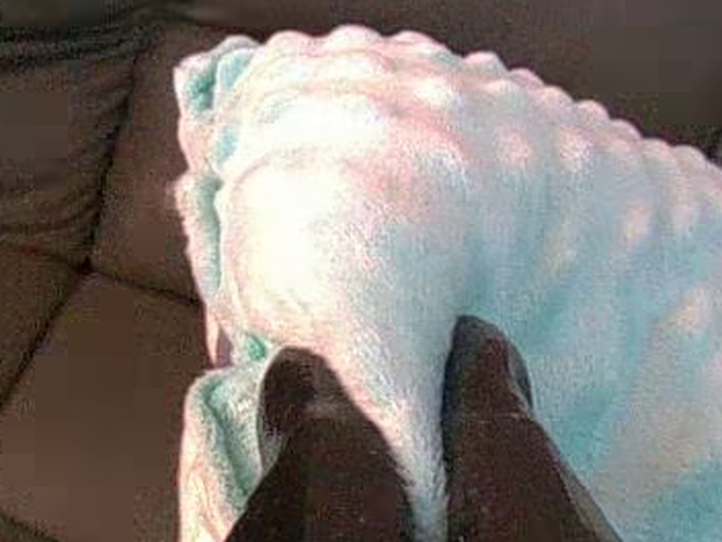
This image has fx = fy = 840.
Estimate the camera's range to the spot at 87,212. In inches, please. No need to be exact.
Approximately 30 inches.

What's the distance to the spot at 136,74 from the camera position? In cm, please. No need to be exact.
74 centimetres.

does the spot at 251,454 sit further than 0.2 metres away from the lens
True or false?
false

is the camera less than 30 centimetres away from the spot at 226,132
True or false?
true

